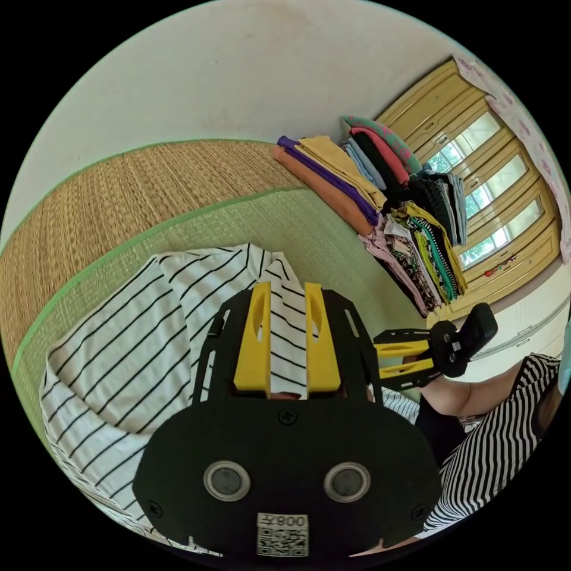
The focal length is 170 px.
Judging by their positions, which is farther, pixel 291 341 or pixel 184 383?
pixel 291 341

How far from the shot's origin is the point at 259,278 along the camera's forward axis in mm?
346

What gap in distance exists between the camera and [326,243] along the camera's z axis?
1.753 ft

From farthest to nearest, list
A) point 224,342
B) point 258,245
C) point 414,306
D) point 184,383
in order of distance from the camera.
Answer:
point 414,306 → point 258,245 → point 184,383 → point 224,342

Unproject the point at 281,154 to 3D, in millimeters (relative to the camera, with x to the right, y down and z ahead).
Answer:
(-24, -610, 607)

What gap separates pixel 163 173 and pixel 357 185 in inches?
26.66

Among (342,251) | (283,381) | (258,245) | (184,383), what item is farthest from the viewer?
(342,251)

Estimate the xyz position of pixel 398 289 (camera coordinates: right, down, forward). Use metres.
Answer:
(0.537, -0.003, 0.695)

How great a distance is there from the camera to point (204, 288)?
28.3 centimetres

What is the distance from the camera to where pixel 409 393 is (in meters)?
0.45

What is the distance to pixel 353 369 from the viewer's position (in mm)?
67

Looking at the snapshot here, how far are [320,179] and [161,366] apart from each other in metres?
0.78

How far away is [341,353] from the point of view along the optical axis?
0.07 metres

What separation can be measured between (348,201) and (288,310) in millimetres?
537

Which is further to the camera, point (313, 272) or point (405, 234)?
point (405, 234)

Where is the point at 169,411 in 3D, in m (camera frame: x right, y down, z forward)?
(-0.178, 0.184, 0.175)

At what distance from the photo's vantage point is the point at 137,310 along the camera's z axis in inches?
8.16

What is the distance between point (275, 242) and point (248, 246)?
0.289 ft

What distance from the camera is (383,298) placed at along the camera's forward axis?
58.2 cm

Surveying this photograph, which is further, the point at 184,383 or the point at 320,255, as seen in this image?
the point at 320,255

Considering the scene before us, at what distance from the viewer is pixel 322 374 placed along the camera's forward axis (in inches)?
2.60

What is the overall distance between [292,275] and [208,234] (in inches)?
8.46

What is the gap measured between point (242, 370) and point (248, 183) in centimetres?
56.7
